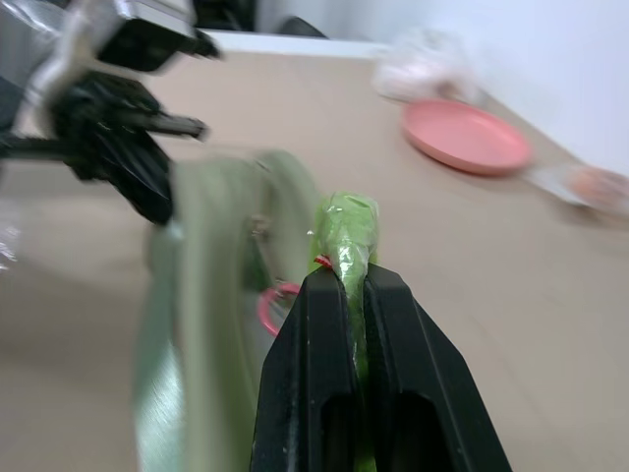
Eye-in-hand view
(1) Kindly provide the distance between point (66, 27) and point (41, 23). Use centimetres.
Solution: about 4.5 cm
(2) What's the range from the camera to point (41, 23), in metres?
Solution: about 0.220 m
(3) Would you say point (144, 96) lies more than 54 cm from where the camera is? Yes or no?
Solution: no
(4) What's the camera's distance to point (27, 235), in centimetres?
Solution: about 32.1 cm
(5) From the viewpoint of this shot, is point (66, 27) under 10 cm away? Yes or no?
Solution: no
